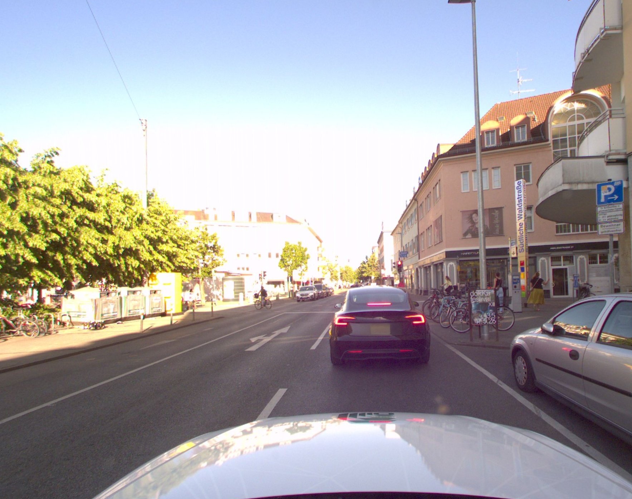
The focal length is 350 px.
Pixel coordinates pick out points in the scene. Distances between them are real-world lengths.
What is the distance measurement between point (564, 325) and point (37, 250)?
62.3ft

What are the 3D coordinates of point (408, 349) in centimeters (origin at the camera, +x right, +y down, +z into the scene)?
(157, 164, 552)

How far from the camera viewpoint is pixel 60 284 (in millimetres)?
14526

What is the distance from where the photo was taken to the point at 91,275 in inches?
699

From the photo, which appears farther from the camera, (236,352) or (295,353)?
(236,352)

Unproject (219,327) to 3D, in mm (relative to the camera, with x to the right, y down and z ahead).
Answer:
(-3840, 3199, 14681)

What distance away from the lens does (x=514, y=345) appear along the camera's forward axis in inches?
179

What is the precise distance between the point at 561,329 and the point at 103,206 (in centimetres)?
1846

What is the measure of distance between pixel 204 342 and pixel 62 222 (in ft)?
30.8

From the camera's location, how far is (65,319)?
1496cm

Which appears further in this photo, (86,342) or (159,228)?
(159,228)

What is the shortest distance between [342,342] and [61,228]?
13776 mm

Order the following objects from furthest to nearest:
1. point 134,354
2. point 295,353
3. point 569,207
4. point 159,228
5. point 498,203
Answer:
1. point 498,203
2. point 159,228
3. point 569,207
4. point 134,354
5. point 295,353

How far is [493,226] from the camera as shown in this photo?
2476 cm

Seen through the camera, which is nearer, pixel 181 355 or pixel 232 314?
pixel 181 355

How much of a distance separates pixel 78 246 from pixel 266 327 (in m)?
9.02

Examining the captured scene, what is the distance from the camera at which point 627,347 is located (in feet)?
8.14

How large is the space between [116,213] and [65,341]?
7.32 metres

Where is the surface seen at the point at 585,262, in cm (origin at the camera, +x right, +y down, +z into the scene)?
(1856, 80, 2159)

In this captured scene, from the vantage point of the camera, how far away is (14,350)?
10663 mm

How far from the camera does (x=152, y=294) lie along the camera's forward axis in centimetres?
1919

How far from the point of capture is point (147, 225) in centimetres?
2002

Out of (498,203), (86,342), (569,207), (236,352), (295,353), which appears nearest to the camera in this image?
(295,353)
